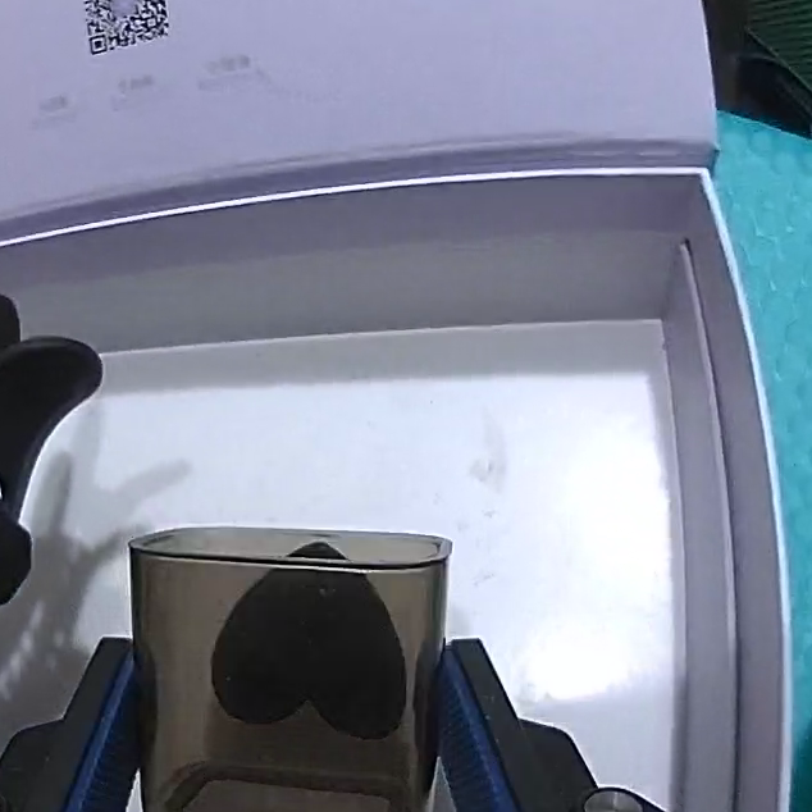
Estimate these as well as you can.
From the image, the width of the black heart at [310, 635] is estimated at 0.025 m.
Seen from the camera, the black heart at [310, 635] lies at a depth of 0.101 m.
